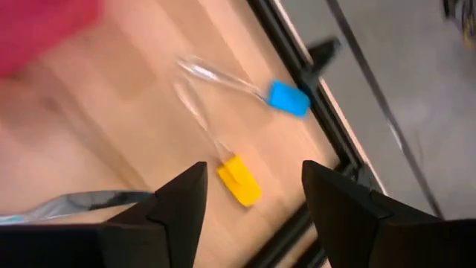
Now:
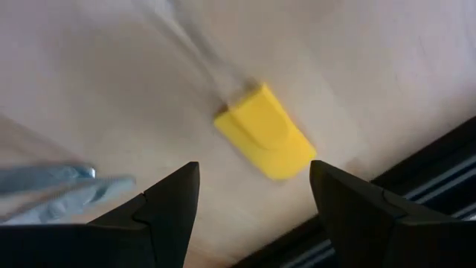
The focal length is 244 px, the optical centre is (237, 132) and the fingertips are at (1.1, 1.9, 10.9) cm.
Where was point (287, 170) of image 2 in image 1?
[250, 199]
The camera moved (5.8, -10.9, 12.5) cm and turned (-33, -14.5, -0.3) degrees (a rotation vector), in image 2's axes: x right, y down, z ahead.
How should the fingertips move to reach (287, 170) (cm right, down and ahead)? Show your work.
In image 1: (250, 199)
Lens distortion: small
Corrected for the turn = (250, 199) rotated by (33, 14.5, 0.3) degrees = (317, 54)
Parallax in y = 54 - 170 = -116 px
Pixels from centre = 54 - 132 = -78 px
Depth = (focal length * move down - pixels from centre * move ahead) / parallax = (244 * (-10.9) - (-78) * 12.5) / (-116) = (-2659.6 - (-975)) / (-116) = -1684.6 / (-116) = 14.5 cm
Right of the camera = (x - centre x) * depth / focal length = (287 - 237) * 14.5 / 244 = 3.0 cm
Down from the camera = (y - centre y) * depth / focal length = (170 - 132) * 14.5 / 244 = 2.3 cm
Offset = (right, down, depth) - fingertips = (3.0, 2.3, 14.5) - (1.1, 1.9, 10.9) = (1.9, 0.4, 3.6) cm
Between the fingers? no
